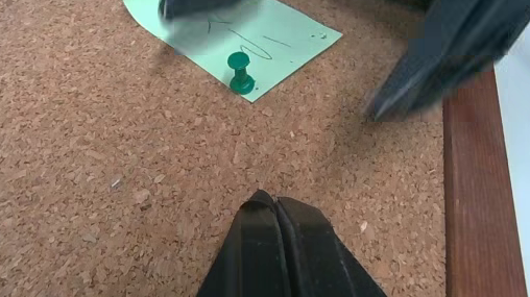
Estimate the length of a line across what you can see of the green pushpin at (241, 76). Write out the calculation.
Real size: about 1.3 cm
Edge pixels: (239, 52), (243, 94)
Size in the image = sqrt((243 - 239)^2 + (94 - 52)^2) = 42 px
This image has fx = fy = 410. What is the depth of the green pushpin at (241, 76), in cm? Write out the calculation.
Distance = focal length * real size / size in the image = 410 * 1.3 / 42 = 12.7 cm
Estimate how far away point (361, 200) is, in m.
0.111
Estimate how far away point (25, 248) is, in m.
0.096
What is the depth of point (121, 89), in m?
0.130
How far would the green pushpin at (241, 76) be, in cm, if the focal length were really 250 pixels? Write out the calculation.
Distance = focal length * real size / size in the image = 250 * 1.3 / 42 = 7.7 cm
